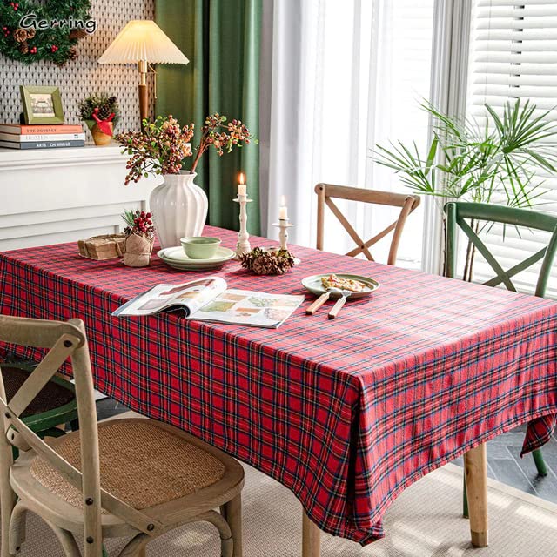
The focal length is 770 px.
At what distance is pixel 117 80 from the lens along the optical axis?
4016mm

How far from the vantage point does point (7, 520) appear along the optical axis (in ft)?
5.80

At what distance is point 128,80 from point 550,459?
9.07 ft

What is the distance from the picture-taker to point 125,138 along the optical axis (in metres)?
2.38

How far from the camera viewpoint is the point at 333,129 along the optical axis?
3738mm

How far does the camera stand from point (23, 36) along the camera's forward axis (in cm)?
348

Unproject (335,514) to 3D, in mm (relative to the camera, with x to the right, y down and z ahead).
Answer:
(110, 457, 1497)

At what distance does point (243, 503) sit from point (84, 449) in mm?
1107

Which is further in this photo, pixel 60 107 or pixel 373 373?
pixel 60 107

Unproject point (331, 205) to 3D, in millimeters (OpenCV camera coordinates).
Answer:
(206, -285, 3033)

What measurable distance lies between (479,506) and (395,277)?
69 centimetres

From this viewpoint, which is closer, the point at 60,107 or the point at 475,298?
the point at 475,298

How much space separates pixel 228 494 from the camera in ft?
5.57

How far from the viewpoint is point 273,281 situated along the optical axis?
2.22 m

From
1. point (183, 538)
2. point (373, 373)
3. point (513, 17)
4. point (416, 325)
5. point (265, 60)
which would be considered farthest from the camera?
point (265, 60)

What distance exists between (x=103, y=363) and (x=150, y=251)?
42 centimetres

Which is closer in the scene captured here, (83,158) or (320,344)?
(320,344)

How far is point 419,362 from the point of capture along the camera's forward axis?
1.63 metres

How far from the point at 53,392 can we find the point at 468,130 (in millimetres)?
2023

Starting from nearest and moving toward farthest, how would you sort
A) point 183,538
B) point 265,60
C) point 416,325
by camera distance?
point 416,325
point 183,538
point 265,60

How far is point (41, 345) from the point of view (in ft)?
4.76

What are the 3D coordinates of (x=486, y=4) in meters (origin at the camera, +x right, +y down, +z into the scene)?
(0.86, -1.13, 3.19)

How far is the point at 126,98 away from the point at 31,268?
6.43 feet
